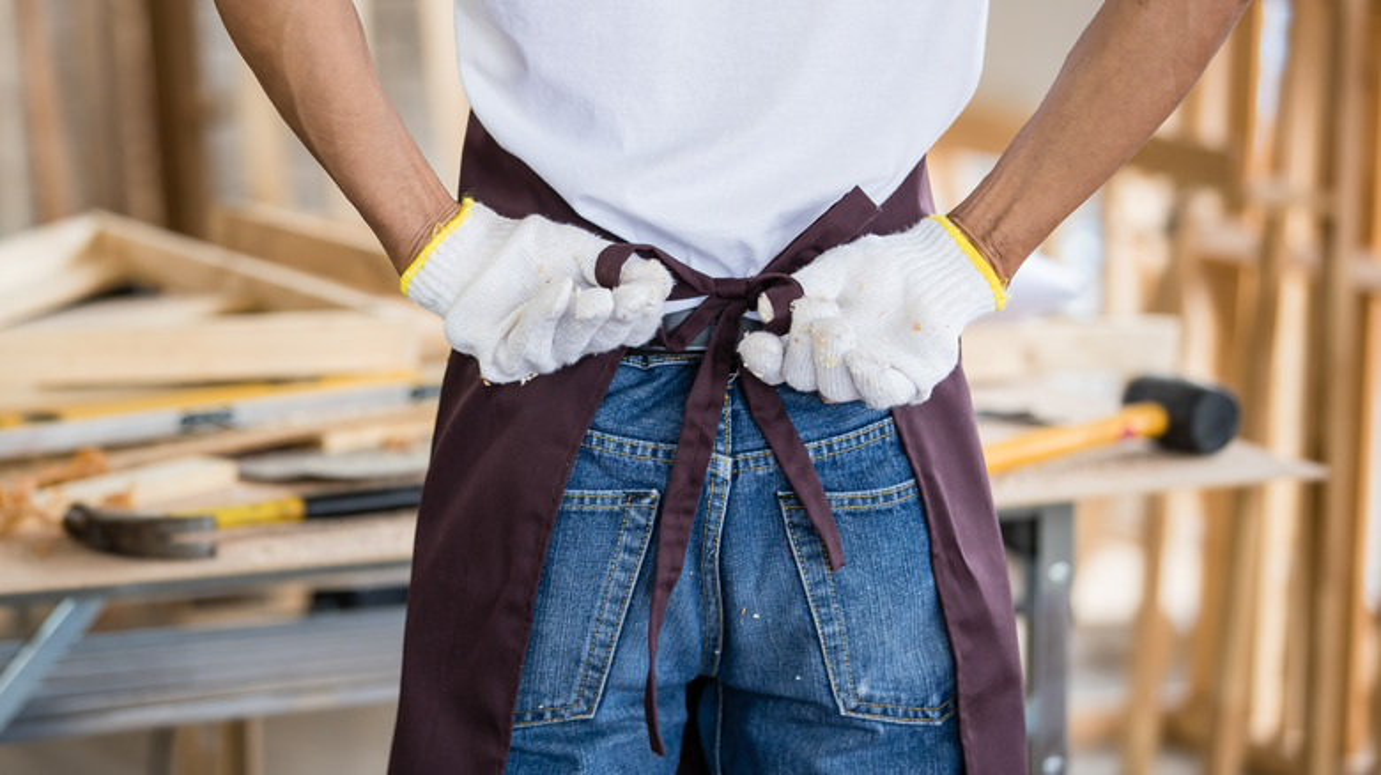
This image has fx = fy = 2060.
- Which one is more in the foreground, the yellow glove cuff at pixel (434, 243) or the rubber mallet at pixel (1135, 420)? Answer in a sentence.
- Of the yellow glove cuff at pixel (434, 243) and the rubber mallet at pixel (1135, 420), the lower depth value goes to the yellow glove cuff.
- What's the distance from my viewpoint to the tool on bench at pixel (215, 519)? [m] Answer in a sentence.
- The distance from the camera to the tool on bench at pixel (215, 519) is 1.898 meters.
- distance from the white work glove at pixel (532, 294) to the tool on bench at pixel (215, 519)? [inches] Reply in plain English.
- Straight-line distance, the white work glove at pixel (532, 294) to the tool on bench at pixel (215, 519): 25.1 inches.
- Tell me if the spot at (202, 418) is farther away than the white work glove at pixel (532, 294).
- yep
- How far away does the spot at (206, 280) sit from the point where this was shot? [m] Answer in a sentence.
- From the lens, the spot at (206, 280) is about 2.689 meters away.
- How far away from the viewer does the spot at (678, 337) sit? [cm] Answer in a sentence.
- The range from the camera to the spot at (678, 337) is 139.5 centimeters.
